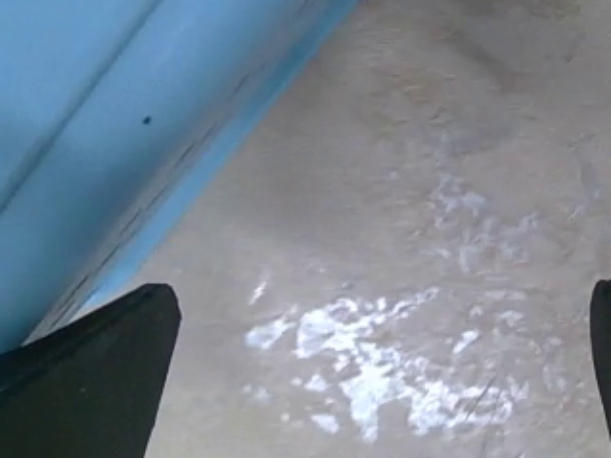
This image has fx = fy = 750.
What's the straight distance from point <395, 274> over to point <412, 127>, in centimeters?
4.1

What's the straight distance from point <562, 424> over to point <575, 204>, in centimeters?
6.9

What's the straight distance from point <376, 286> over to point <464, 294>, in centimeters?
2.4

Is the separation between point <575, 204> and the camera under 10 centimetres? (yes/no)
no

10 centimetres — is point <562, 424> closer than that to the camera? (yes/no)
no

